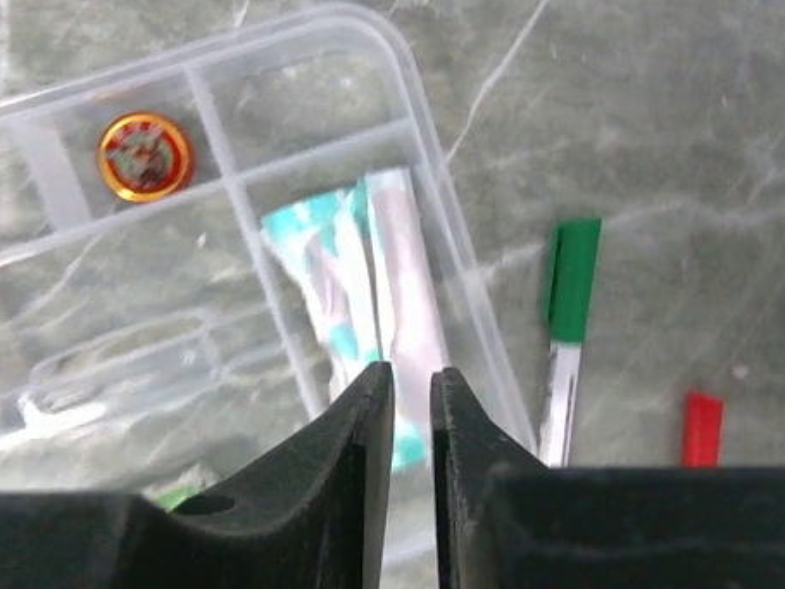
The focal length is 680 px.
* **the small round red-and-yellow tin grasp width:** 1 inch.
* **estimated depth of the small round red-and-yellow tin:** 8 inches.
